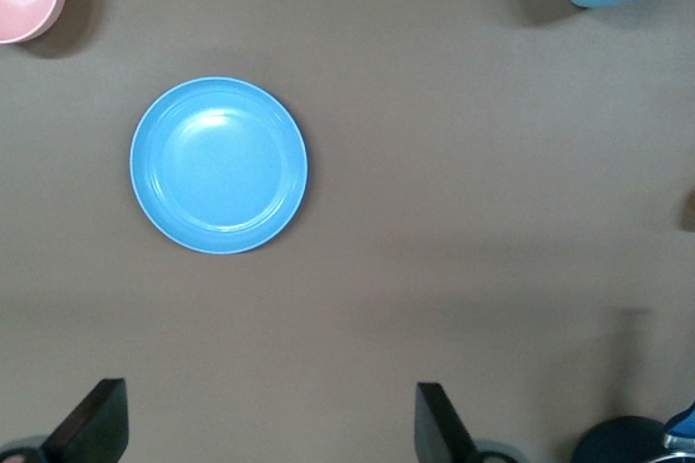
[INFO] the light blue plate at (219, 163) L/R of the fingertips: left
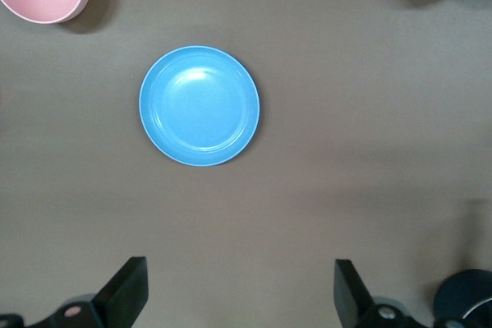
[INFO] the light blue plate at (200, 104) L/R of the fingertips: left
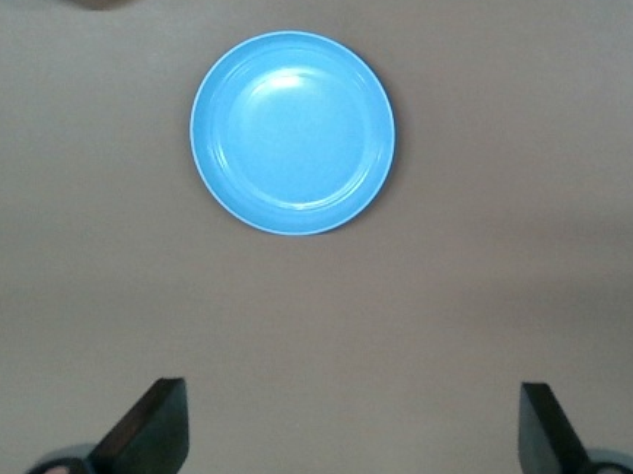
[INFO] the blue plate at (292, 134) L/R of the fingertips: left
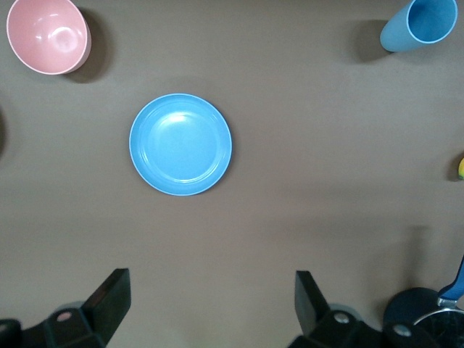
[INFO] the light blue plate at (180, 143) L/R of the fingertips: left
